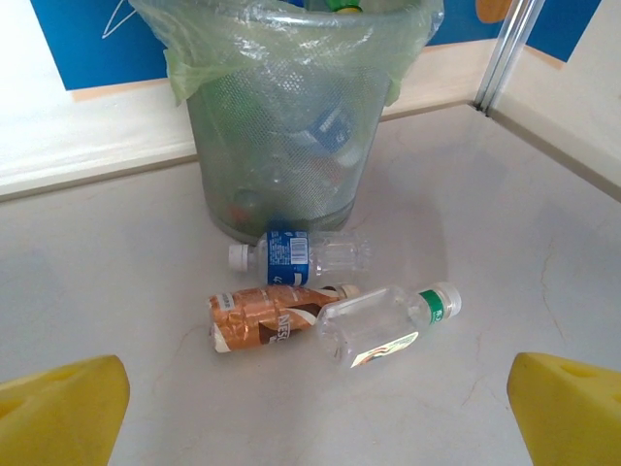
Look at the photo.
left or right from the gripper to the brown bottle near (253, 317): Left.
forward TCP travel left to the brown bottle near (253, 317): 21.9 centimetres.
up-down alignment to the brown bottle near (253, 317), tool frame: Down: 15.6 centimetres.
